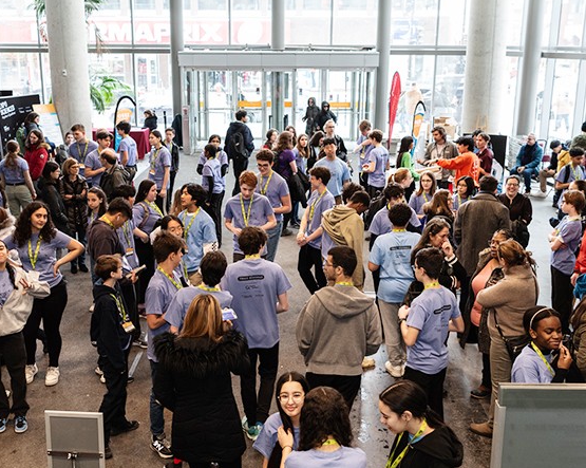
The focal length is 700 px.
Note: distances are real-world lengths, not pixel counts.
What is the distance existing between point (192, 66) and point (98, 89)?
341 cm

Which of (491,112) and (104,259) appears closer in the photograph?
(104,259)

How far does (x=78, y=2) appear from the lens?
15385 millimetres

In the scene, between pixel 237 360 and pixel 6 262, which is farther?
pixel 6 262

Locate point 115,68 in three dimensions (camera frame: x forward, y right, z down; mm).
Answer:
(20591, -5281, -4934)

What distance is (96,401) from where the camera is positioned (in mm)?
5687

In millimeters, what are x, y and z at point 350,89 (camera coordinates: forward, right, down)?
(18761, 1535, -3900)

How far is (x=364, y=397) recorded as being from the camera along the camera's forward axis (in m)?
5.79

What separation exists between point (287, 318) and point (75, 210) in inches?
117

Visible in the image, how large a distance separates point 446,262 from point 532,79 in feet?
47.2

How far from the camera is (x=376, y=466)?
4.92 m

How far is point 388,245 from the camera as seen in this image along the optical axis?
5.55 m

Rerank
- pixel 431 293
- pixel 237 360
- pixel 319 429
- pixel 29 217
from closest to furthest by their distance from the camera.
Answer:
pixel 319 429 → pixel 237 360 → pixel 431 293 → pixel 29 217

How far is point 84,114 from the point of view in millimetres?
15974

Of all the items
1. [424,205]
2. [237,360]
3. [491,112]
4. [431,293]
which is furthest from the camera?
[491,112]

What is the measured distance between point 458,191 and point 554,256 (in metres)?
1.54

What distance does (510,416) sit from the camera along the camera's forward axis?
2.79 meters

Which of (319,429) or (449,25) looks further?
(449,25)

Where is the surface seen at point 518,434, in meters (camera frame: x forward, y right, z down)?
(2.82, 0.90, 0.80)

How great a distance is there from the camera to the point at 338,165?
8.97 meters

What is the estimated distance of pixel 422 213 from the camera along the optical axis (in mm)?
7254

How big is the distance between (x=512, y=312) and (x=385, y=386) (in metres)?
1.50

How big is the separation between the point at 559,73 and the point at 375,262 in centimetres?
1483
